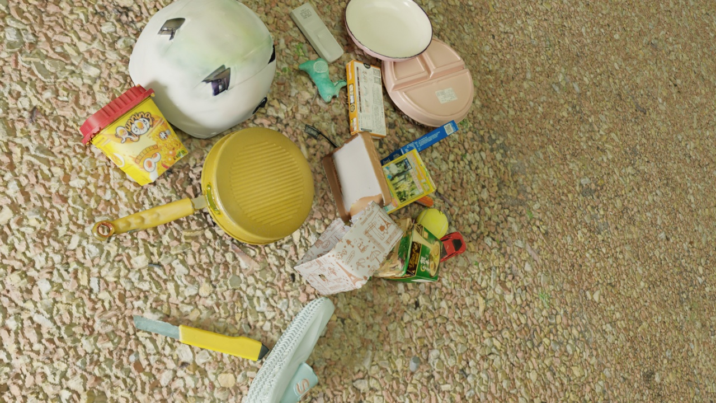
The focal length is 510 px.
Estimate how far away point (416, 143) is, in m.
1.03
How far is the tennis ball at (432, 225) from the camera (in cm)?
103.1
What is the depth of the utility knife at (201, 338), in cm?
81.3
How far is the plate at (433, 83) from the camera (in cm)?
111.9
